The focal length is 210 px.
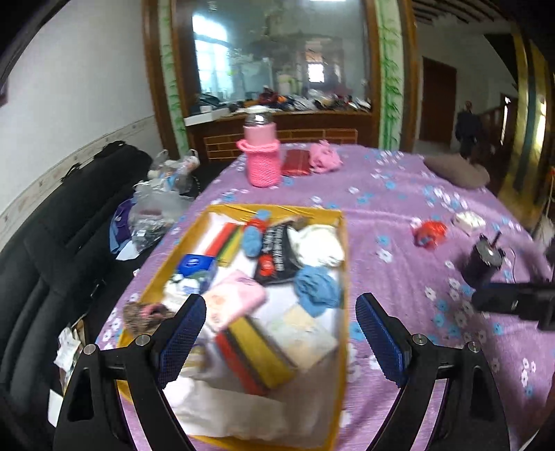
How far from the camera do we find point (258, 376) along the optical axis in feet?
0.556

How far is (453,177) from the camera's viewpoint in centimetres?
46.6

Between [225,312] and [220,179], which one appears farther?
[220,179]

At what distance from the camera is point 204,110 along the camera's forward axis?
43.98 inches

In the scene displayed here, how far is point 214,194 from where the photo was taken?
18.63 inches

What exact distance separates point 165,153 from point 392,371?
140.9 cm

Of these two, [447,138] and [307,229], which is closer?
[307,229]

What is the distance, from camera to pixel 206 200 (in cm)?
45.6

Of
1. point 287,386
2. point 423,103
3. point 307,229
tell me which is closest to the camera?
point 287,386

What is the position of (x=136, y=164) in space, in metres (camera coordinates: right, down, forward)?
(-0.867, -0.438, 1.027)

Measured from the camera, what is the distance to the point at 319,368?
18.0 centimetres

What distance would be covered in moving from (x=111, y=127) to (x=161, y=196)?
0.807 meters

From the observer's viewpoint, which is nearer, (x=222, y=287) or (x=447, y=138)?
(x=222, y=287)

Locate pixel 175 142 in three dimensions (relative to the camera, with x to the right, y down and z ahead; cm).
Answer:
(-79.8, -72.7, 138.6)

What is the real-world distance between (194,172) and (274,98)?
0.664 m

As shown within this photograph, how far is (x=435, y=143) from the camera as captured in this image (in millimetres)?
3265

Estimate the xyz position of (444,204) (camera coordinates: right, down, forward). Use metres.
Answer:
(0.379, -0.077, 0.390)

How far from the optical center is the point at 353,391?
15.7 centimetres

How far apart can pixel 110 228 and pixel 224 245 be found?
0.903 meters

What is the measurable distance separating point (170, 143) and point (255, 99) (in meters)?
0.705

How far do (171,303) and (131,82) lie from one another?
164.4 cm

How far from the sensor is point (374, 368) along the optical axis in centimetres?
17.2

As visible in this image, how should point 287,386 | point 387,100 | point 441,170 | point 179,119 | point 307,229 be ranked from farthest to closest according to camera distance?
point 179,119, point 387,100, point 441,170, point 307,229, point 287,386
